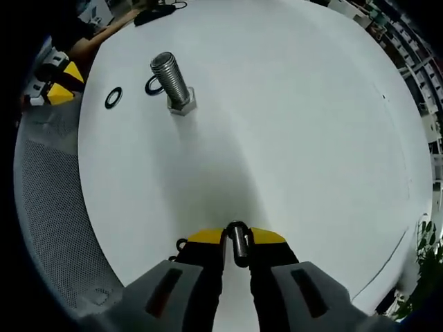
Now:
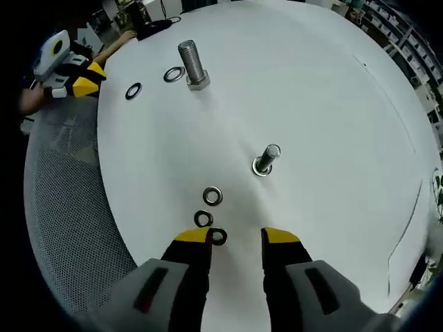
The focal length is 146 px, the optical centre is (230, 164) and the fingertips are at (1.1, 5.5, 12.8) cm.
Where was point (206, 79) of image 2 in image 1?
[191, 102]
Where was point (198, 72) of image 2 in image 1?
[181, 94]
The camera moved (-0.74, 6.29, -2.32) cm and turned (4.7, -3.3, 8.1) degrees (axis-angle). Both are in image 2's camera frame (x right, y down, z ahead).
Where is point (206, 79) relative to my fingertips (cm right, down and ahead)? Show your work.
Match in image 1: (191, 102)
Lens distortion: too large to triangulate
Depth by eye ≈ 16.0 cm
Right of the camera ≈ -3.0 cm
Down from the camera ≈ -10.7 cm
Offset = (right, down, depth) - fingertips = (-3.0, -10.7, 16.0) - (1.1, 5.5, 12.8) = (-4.1, -16.2, 3.2) cm
Between the fingers? no
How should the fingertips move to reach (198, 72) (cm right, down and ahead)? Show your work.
Match in image 1: (181, 94)
Lens distortion: too large to triangulate
Depth by eye ≈ 14.9 cm
Right of the camera ≈ -3.9 cm
Down from the camera ≈ -11.1 cm
Offset = (right, down, depth) - fingertips = (-3.9, -11.1, 14.9) - (1.1, 5.5, 12.8) = (-5.0, -16.6, 2.1) cm
Between the fingers? no
